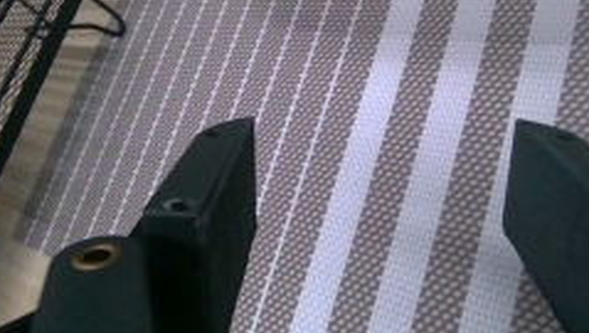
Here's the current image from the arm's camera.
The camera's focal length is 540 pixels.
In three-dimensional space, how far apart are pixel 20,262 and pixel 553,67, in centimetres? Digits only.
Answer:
21.7
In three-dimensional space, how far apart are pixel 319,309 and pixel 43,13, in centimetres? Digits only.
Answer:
16.7
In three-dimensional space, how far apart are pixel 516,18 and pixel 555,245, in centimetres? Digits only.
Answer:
8.3
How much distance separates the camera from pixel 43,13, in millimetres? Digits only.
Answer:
223
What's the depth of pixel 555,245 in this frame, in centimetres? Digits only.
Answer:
8.0
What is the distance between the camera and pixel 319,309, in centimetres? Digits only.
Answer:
15.0
